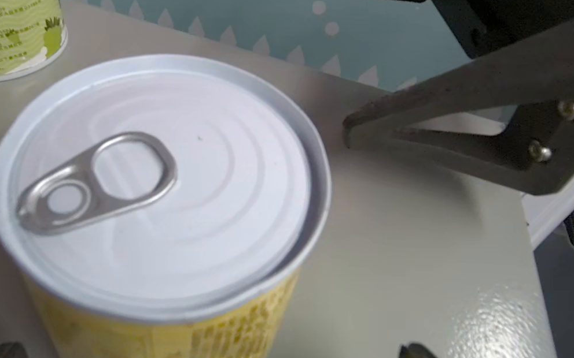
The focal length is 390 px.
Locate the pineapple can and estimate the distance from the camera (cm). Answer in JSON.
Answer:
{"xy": [157, 232], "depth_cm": 7.4}

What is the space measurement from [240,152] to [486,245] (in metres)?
0.124

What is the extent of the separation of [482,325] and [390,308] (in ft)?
0.102

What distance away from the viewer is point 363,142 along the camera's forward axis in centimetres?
15.0

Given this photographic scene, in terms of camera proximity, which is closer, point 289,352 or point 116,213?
point 116,213

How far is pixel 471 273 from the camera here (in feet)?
0.542

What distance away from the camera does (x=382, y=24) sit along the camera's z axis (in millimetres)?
591

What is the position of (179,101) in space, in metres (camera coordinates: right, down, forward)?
(-0.029, -0.019, 0.099)

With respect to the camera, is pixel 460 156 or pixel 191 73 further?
pixel 460 156

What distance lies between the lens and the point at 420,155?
6.21 inches

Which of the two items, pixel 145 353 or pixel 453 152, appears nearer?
pixel 145 353

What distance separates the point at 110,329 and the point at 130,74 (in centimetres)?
6.4

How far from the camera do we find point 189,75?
0.106m

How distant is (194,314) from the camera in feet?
0.223

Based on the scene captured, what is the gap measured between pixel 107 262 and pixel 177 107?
4.4 centimetres

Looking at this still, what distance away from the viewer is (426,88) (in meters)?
0.135

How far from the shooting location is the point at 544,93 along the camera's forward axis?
12.7cm

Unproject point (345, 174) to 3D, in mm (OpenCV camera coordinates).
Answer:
(24, -3, 184)
